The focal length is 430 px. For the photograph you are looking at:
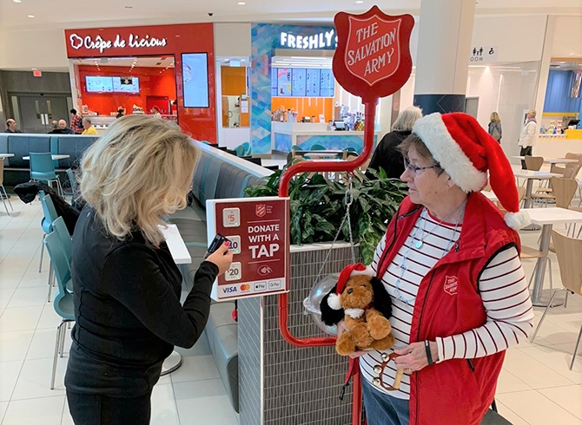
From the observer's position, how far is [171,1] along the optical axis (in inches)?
405

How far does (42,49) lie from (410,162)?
15.1 meters

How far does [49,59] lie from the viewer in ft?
43.7

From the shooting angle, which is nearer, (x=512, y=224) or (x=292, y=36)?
(x=512, y=224)

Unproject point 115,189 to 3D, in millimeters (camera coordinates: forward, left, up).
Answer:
(1187, 481, 63)

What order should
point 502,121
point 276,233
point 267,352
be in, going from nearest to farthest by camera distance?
point 276,233, point 267,352, point 502,121

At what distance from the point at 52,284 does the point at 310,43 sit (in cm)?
1062

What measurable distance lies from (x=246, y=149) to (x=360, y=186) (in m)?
7.00

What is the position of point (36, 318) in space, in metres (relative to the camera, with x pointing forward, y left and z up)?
(3.79, 2.22, -0.93)

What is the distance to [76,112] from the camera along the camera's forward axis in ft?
40.9

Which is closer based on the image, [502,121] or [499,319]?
[499,319]

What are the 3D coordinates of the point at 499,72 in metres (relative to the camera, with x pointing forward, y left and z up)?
(12.11, -5.83, 3.91)

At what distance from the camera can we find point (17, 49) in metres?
13.5

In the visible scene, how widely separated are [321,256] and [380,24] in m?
1.03

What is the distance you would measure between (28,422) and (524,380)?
322 cm

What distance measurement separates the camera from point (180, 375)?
9.96 feet

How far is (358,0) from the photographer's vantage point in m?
10.4

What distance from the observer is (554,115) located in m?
14.5

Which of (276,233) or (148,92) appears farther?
(148,92)

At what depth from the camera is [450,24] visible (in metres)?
4.59

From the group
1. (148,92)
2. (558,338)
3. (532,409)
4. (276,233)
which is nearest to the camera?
(276,233)

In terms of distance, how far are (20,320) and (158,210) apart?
3.28 meters

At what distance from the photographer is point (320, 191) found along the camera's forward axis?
211cm
